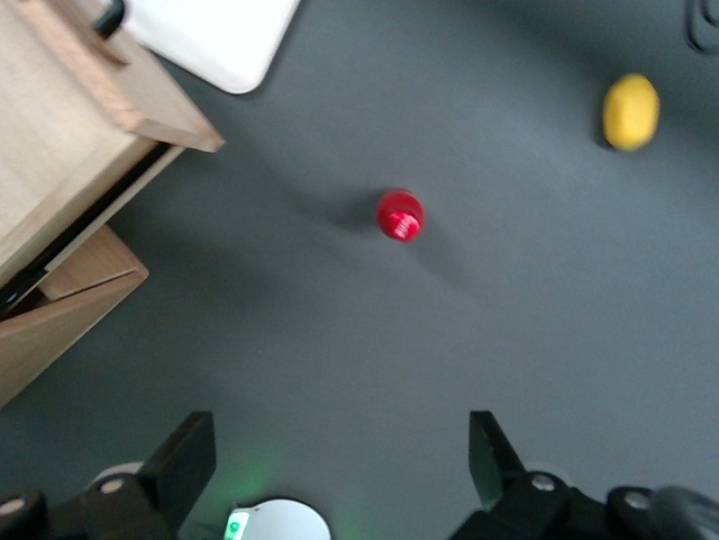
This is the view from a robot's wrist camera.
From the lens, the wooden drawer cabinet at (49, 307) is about 17 inches away.
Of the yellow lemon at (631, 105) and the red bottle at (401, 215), the red bottle is taller.
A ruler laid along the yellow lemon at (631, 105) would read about 4 inches.
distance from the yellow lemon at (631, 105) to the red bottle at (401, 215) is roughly 13 inches
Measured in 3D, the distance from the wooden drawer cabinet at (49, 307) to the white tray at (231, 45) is 14 inches.
